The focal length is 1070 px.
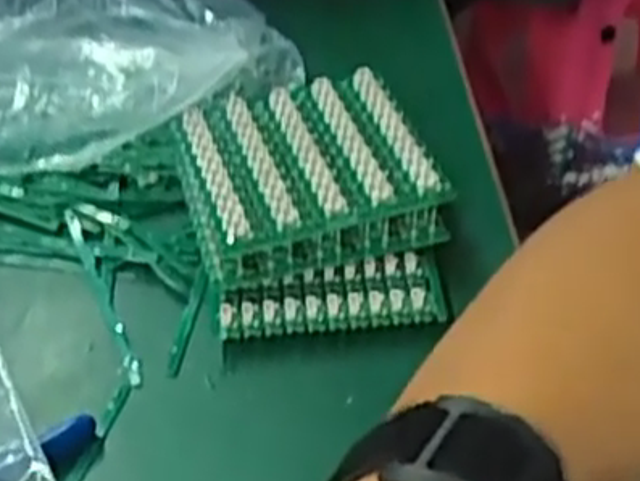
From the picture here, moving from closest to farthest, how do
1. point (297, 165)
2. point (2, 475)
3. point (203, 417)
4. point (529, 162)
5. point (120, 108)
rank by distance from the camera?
point (2, 475)
point (203, 417)
point (297, 165)
point (120, 108)
point (529, 162)

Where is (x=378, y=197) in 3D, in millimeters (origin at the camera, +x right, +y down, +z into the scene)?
(21, -16, 390)

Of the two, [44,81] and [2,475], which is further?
[44,81]

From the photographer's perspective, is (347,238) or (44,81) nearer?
(347,238)

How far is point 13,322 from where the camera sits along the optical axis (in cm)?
39.7

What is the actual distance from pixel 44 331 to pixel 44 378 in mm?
21

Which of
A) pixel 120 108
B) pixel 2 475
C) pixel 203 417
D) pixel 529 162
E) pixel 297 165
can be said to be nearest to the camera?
pixel 2 475

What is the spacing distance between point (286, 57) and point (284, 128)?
0.08m

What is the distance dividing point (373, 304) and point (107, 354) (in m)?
0.10

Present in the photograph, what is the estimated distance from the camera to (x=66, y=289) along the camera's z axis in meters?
0.41

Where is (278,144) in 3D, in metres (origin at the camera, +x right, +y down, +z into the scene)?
(-0.016, -0.037, 0.415)

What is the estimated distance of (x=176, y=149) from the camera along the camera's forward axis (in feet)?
1.39

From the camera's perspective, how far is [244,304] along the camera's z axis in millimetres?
379

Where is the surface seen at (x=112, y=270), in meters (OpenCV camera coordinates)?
(-0.080, 0.011, 0.411)

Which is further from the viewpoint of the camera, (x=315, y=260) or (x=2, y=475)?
(x=315, y=260)

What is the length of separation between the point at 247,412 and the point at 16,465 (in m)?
0.08

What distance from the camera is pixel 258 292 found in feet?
1.25

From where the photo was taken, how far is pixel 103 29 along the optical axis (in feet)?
1.52

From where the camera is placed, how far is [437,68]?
0.59m

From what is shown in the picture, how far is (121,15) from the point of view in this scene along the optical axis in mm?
455

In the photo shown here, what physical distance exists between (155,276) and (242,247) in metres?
0.05

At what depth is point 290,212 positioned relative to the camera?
38.4 cm

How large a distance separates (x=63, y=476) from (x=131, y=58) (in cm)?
19.7
